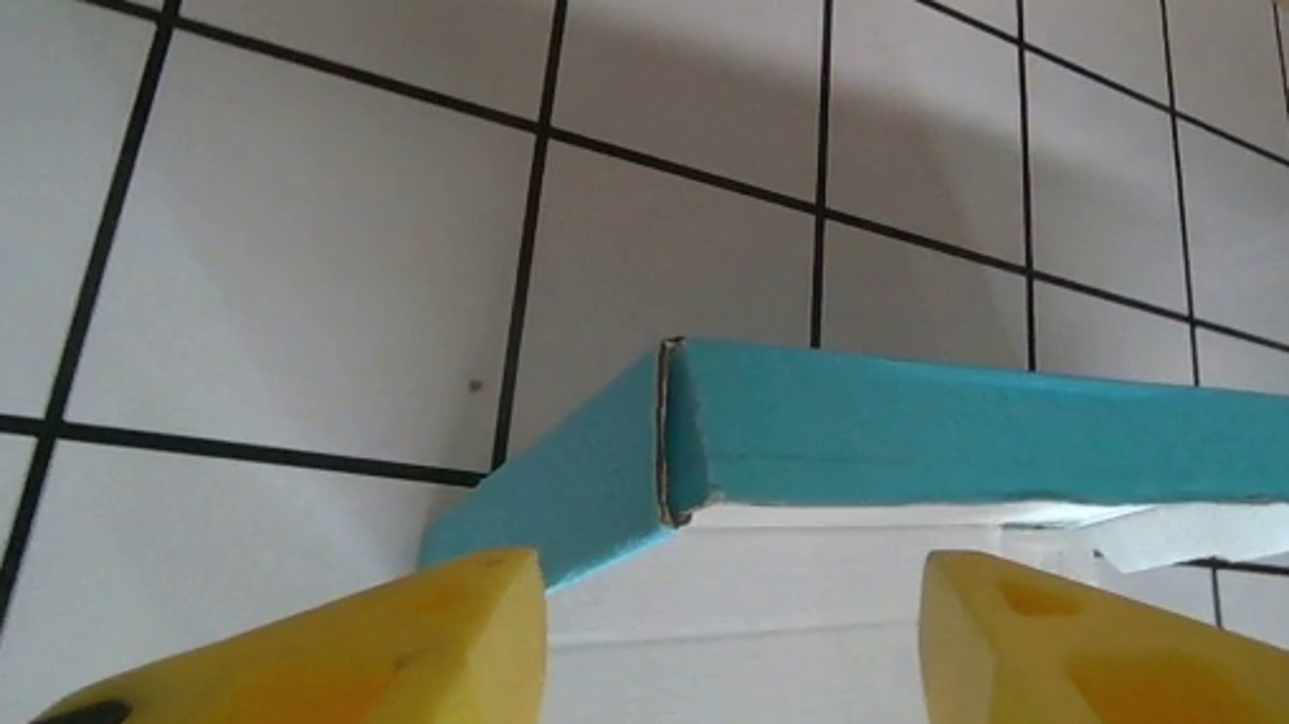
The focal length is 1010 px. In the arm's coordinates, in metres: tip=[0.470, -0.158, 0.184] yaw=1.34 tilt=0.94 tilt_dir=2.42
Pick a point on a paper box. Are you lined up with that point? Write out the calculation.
Paper box: at (728, 565)
Going straight down, the gripper lands at: (318, 583)
Error right in the picture ≈ 0.112 m
Error up in the picture ≈ 0.005 m
Picture right, in the arm's axes = (cos(yaw), sin(yaw)) = (cos(1.34), sin(1.34)) = (0.229, 0.973)
Picture up, in the arm's axes = (-sin(yaw), cos(yaw)) = (-0.973, 0.229)
Move = error right × picture right + error up × picture up = 0.112 × (0.229, 0.973) + 0.005 × (-0.973, 0.229) = (0.021, 0.110) m
New position = tip + move = (0.470, -0.158) + (0.021, 0.110) = (0.491, -0.048) m
Distance to move = √(0.021² + 0.110²) = 0.112 m
Lined up (within 0.02 m)? 0.112 ≥ 0.02, so no
